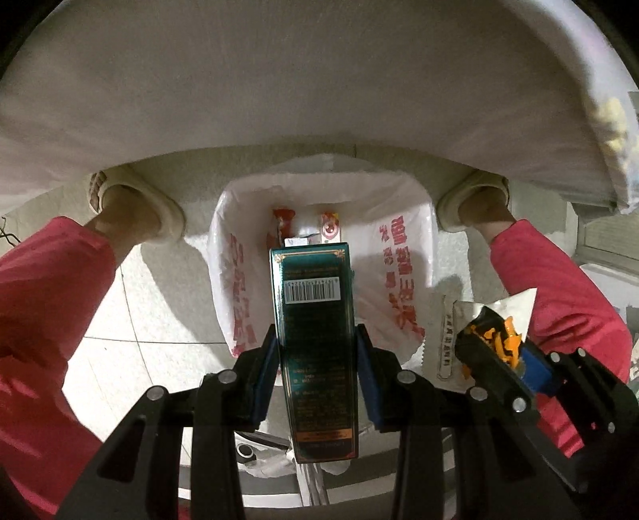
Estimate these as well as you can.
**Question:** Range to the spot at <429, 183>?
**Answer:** about 45.9 cm

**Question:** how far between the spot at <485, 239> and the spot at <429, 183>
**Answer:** about 16.7 cm

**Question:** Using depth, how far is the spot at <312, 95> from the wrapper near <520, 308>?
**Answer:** about 14.8 cm

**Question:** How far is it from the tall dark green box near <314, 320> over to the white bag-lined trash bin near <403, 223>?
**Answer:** about 21.5 cm

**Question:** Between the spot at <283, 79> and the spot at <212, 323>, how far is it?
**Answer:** about 44.9 cm

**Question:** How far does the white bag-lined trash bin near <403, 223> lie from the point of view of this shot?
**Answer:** about 27.7 cm

